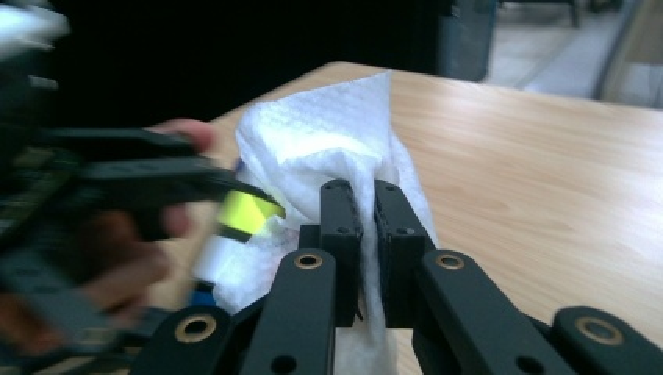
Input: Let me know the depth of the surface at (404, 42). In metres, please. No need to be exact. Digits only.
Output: 1.34
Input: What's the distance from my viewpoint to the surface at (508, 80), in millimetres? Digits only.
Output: 1932
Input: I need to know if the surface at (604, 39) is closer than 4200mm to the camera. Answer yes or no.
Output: Yes
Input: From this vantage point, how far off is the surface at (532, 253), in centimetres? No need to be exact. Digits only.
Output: 25
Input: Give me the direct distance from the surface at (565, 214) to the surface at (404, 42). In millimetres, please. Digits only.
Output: 1224
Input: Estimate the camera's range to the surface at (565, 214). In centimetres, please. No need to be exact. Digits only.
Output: 28
